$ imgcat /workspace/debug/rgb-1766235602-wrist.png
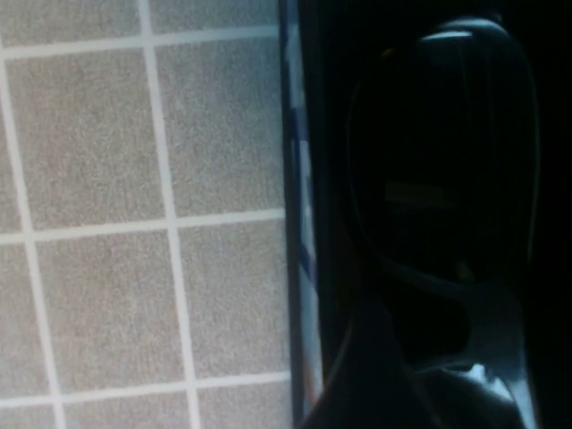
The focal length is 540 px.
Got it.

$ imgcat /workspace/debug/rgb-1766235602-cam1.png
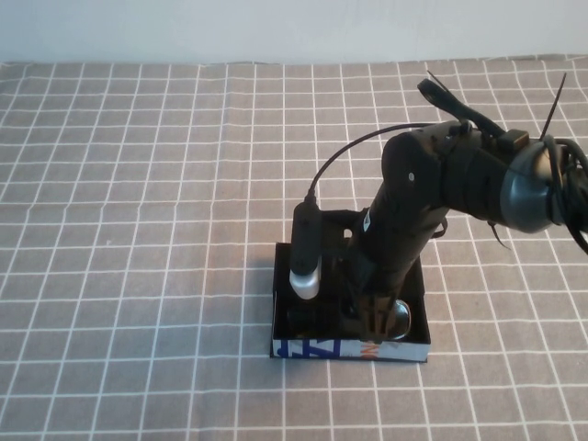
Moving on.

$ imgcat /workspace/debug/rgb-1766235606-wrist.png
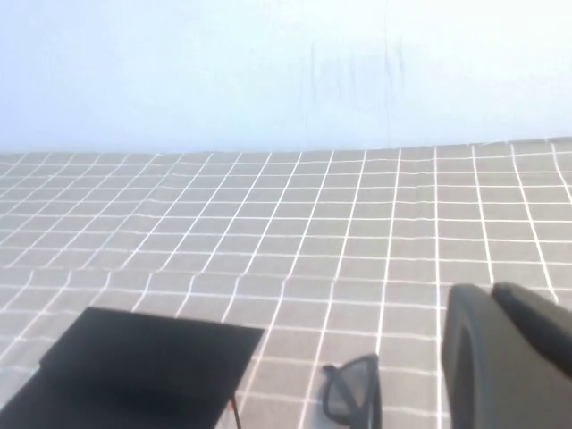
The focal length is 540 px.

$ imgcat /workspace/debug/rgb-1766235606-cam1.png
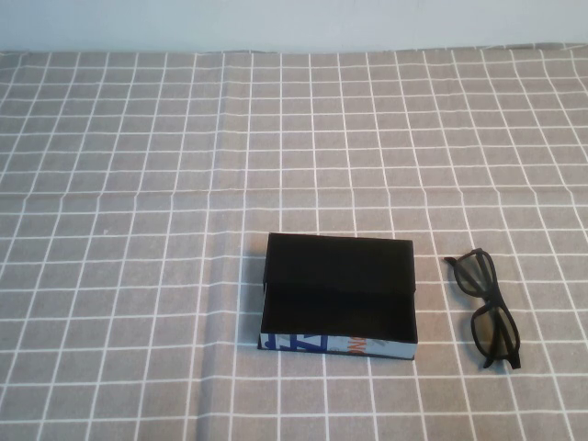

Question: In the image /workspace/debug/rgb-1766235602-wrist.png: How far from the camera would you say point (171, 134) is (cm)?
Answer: 14.3 cm

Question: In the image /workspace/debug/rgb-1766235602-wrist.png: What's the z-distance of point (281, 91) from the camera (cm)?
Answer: 14.2 cm

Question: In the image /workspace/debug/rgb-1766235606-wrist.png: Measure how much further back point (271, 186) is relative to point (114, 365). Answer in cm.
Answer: 29.9 cm

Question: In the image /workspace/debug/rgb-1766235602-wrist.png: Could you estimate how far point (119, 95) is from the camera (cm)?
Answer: 14.1 cm

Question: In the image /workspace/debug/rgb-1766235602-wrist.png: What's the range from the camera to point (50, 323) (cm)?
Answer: 15.1 cm

